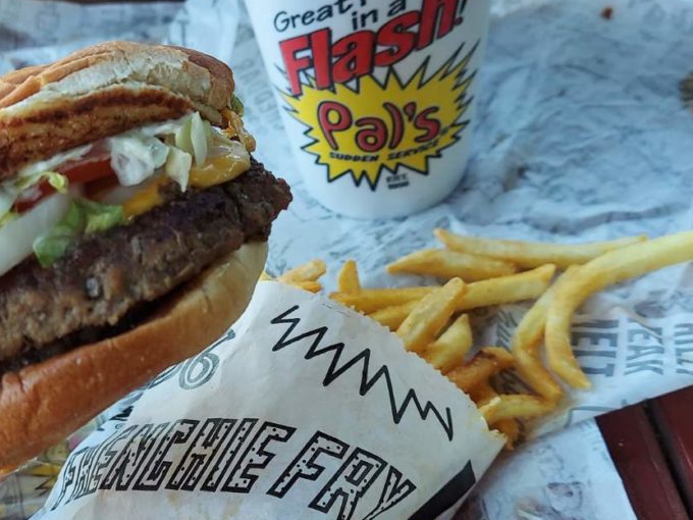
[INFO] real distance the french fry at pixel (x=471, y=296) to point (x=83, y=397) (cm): 12.7
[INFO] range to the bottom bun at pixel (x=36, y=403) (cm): 25.3
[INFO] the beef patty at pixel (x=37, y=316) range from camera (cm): 25.4
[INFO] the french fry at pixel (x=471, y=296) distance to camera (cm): 33.7
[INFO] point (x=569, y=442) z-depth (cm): 31.8
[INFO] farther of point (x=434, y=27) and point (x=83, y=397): point (x=434, y=27)
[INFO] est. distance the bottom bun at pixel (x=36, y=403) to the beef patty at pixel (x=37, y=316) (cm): 1.7
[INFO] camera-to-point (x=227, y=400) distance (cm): 31.4
